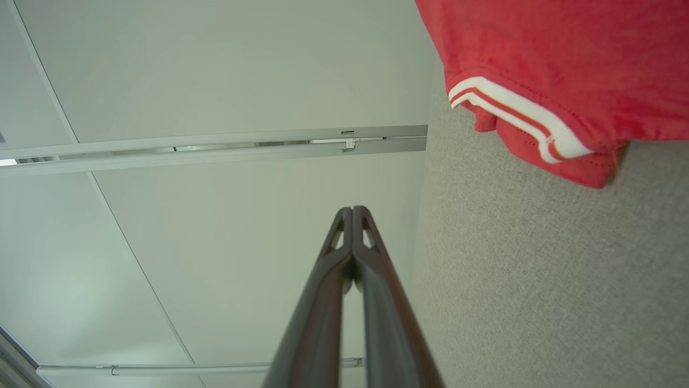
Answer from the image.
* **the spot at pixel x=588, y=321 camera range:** 0.131 m.
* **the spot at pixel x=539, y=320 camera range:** 0.162 m.
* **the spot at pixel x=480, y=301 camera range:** 0.228 m.
